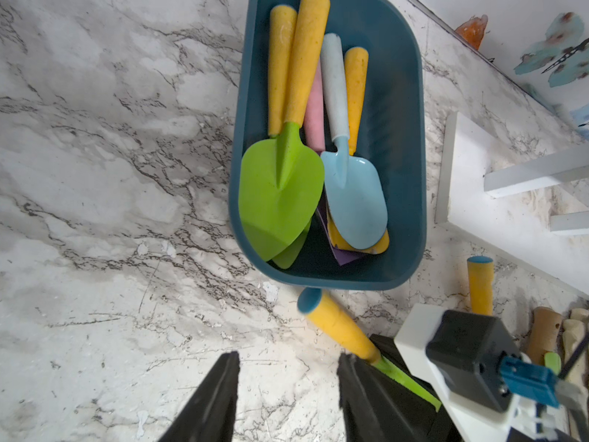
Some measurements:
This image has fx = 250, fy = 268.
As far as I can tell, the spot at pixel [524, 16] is 39.1cm from the camera.
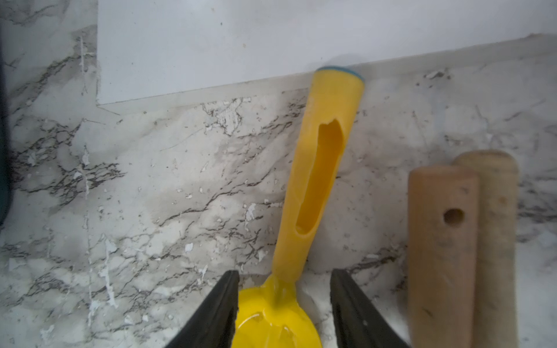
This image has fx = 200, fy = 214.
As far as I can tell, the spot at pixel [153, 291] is 13.2cm from the camera.
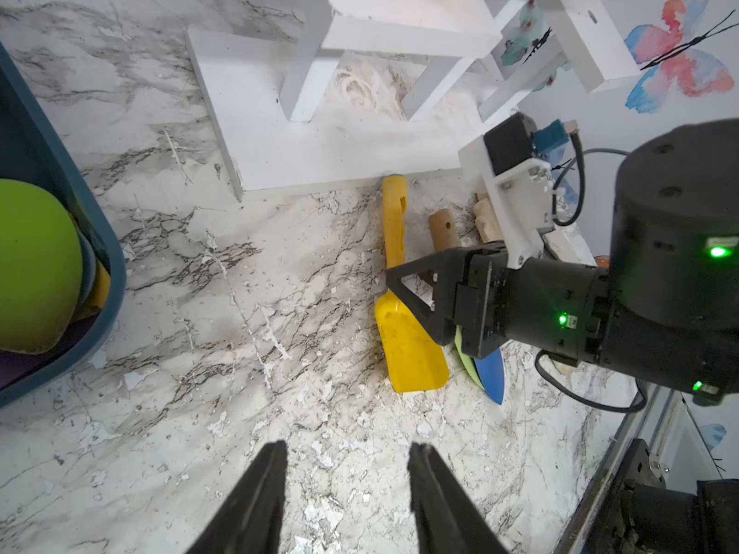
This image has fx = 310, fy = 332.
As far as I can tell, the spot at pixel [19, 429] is 15.2cm from the camera.
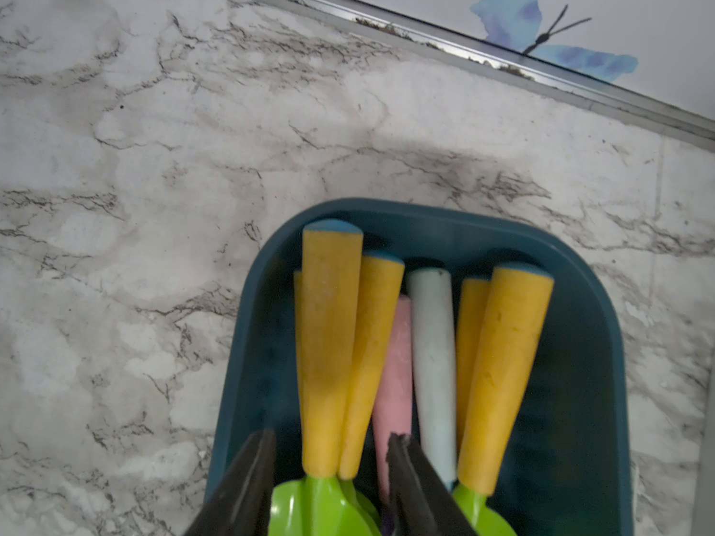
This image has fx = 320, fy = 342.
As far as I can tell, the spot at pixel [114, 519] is 16.1cm from the camera.
